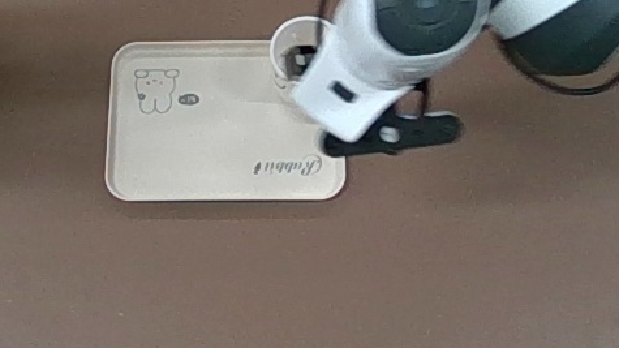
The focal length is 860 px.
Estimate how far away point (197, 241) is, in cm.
107.9
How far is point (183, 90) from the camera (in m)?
1.144
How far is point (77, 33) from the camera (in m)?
1.176
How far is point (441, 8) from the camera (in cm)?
52.7
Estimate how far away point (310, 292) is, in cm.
105.0
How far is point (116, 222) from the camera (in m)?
1.084
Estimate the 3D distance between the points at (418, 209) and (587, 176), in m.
0.215
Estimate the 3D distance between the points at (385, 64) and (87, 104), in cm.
64.5
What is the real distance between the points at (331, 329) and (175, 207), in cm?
24.4
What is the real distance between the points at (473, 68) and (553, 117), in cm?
12.0
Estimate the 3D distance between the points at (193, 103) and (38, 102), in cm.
20.6
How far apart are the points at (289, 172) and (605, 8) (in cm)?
58.7
